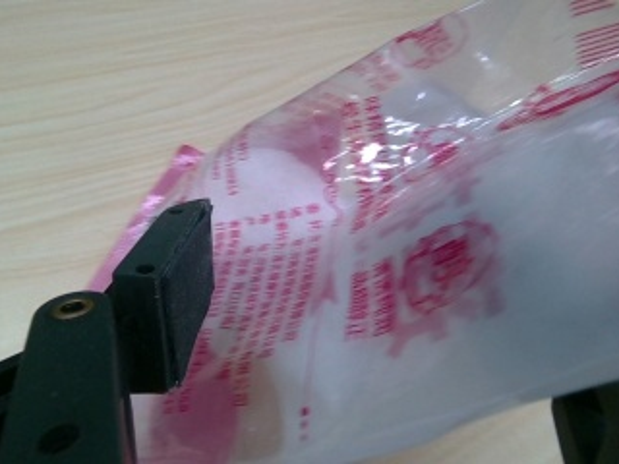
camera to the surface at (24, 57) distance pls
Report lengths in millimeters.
264 millimeters.

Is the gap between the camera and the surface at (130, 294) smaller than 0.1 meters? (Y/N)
Y.

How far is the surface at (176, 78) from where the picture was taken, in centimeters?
27.1 centimeters.

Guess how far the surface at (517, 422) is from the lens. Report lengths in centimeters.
16.2 centimeters.

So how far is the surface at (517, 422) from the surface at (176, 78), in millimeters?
263 millimeters.

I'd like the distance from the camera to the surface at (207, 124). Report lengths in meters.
0.246 meters.

